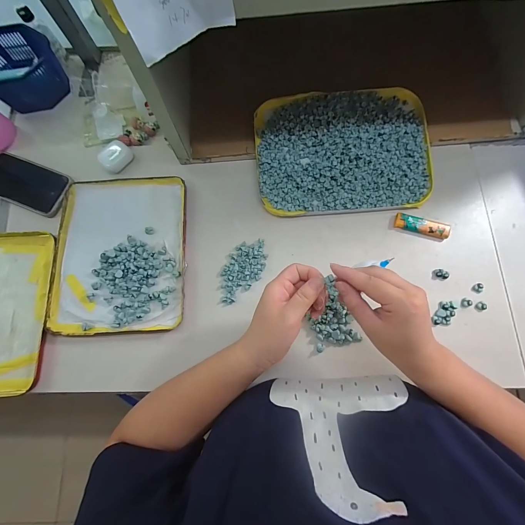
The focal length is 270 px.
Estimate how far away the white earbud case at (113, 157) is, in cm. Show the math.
Endpoints: (105, 170), (130, 146)
Physical size ≈ 5.9 cm
Size in the image = sqrt((130 - 105)^2 + (170 - 146)^2) = 35 px
Distance = focal length * physical size / size in the image = 270 * 5.9 / 35 = 45.5 cm
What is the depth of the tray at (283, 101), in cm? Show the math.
Endpoints: (255, 154), (431, 154)
Physical size ≈ 28.4 cm
Size in the image = 431 - 255 = 176 px
Distance = focal length * physical size / size in the image = 270 * 28.4 / 176 = 43.6 cm
